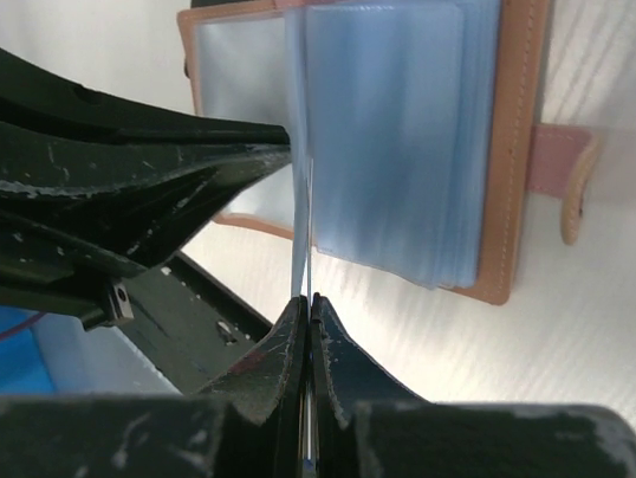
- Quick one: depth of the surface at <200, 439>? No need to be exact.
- About 3 cm.
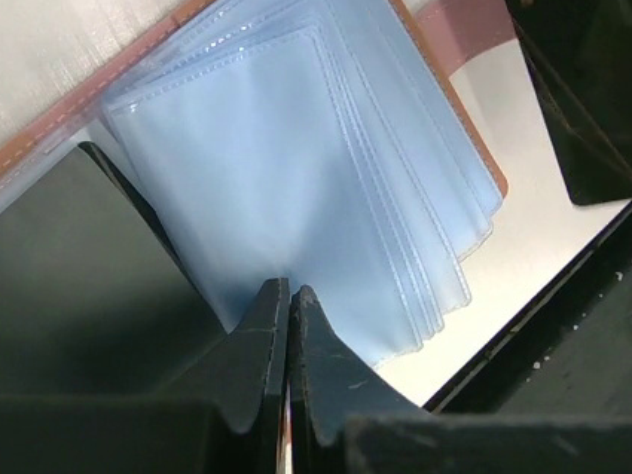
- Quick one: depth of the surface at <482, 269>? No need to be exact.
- About 20 cm.
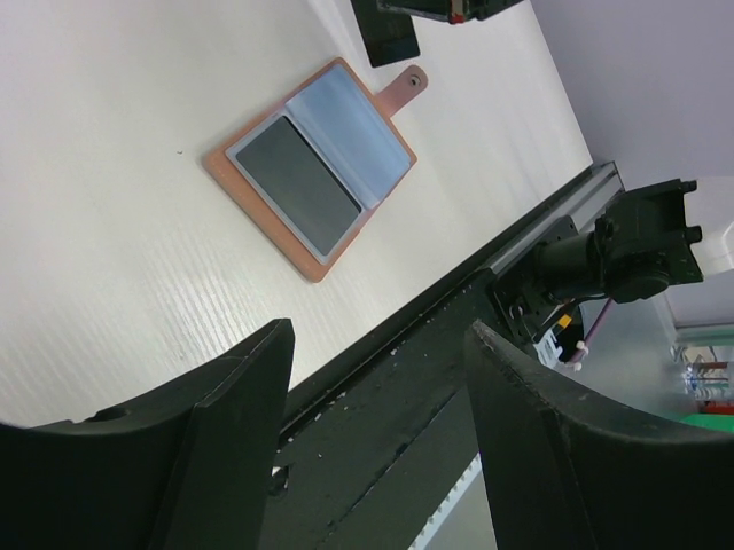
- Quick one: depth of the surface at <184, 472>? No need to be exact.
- About 7 cm.
